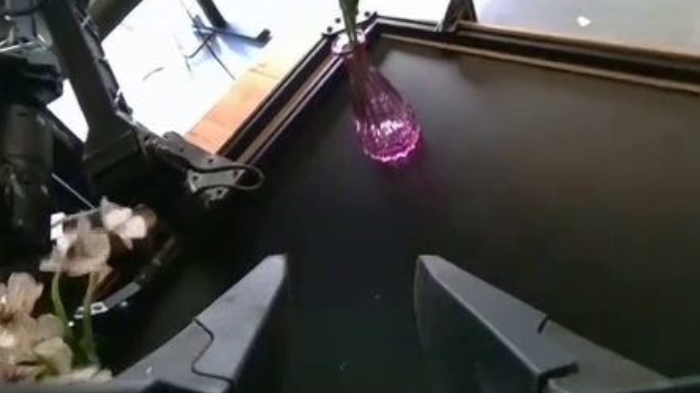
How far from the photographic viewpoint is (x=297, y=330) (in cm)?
49.5

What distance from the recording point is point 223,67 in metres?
2.542

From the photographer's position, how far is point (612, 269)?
1.410ft

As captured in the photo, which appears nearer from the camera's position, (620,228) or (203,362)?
(203,362)

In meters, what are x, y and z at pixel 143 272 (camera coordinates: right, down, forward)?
(-0.242, 0.088, 0.583)

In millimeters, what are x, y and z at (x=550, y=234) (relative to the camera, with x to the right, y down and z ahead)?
(176, 33, 466)

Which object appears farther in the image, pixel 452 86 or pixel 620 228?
pixel 452 86

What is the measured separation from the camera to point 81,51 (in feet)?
1.725

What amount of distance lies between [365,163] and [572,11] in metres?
1.623

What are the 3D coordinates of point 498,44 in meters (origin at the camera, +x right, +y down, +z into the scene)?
(0.175, -0.180, 0.618)

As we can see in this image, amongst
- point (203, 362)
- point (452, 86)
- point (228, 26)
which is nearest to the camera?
point (203, 362)

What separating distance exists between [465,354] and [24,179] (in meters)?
0.340

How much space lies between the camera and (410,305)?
0.471 metres

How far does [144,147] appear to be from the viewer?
20.56 inches

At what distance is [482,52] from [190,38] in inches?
100.30

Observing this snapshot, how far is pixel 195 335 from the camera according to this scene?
0.068 meters

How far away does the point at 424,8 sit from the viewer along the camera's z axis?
0.692 metres

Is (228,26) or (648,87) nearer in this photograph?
(648,87)

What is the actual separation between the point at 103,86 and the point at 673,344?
56.1 cm

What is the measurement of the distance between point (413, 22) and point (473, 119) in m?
0.190

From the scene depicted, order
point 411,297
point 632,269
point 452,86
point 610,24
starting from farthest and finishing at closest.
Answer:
point 610,24 → point 452,86 → point 411,297 → point 632,269

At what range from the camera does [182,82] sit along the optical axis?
8.514ft

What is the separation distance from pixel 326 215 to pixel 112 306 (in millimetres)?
257
